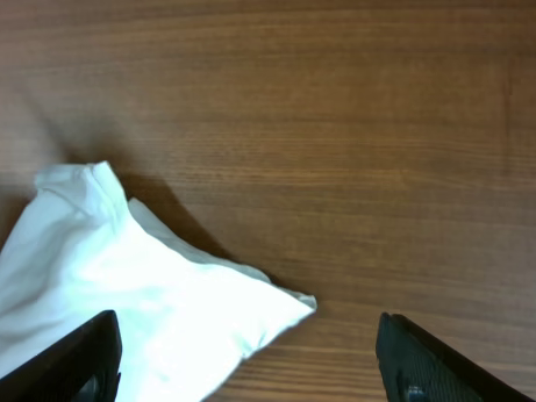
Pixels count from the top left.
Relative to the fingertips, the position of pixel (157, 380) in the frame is lower.
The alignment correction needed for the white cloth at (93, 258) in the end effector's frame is 115 mm left and 80 mm down.
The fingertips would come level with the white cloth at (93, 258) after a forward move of 146 mm.
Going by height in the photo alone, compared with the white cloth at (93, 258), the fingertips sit lower.
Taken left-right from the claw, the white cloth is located 115 mm left.
